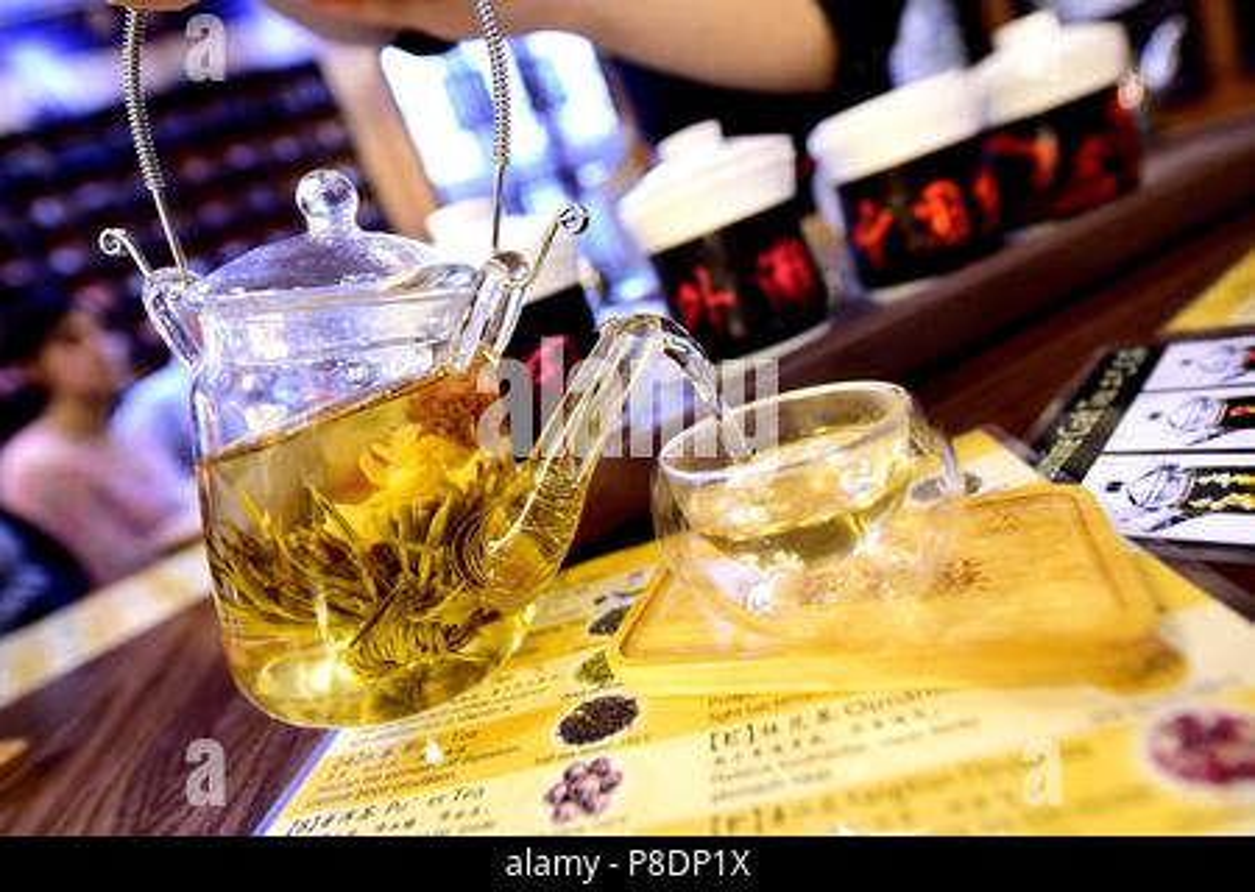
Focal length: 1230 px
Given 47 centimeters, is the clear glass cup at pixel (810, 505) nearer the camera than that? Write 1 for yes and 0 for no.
1
